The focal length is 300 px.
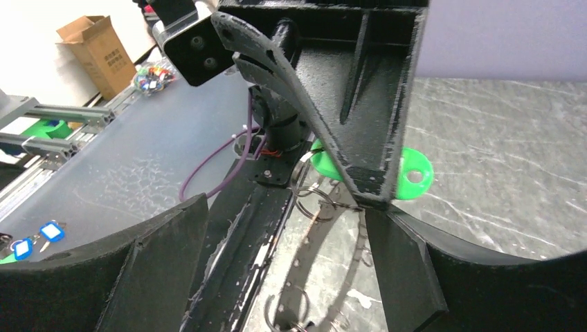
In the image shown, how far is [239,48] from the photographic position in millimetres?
157

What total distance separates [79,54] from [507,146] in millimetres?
2770

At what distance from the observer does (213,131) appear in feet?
2.062

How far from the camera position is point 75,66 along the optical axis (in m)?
2.373

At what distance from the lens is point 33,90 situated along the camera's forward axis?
2124 mm

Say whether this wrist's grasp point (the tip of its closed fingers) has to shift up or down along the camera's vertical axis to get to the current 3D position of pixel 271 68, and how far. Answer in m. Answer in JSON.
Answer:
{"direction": "up", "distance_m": 0.066}

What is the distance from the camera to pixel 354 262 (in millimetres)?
377

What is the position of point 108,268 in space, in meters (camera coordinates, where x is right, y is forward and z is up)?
(-0.045, 0.070, -0.024)

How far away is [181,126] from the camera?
65.9 cm

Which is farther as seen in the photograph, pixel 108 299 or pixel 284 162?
pixel 284 162

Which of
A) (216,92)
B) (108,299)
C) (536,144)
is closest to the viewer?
(108,299)

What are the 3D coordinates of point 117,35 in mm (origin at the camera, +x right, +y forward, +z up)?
(-1466, 2400, 1042)

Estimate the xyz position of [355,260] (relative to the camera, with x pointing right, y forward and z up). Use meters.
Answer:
(0.071, 0.379, -0.121)

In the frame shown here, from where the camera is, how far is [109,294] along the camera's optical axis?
7.0 centimetres

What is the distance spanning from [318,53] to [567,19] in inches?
25.14

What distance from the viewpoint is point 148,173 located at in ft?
1.850

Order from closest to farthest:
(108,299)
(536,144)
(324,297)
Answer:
(108,299) → (324,297) → (536,144)

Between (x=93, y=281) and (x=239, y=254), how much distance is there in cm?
36.8

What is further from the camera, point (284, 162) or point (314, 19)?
point (284, 162)

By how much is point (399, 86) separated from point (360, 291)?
303mm

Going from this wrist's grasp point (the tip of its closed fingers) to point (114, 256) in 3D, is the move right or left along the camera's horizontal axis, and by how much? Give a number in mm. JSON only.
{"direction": "left", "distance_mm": 41}

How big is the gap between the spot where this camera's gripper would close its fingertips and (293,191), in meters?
0.335

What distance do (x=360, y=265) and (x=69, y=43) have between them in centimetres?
268.9

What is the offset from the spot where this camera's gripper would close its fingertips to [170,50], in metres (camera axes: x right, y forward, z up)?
(-0.074, 0.036, 0.090)

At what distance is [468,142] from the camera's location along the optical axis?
504 mm

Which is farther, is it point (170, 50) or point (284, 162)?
point (284, 162)

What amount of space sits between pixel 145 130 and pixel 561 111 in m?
0.820
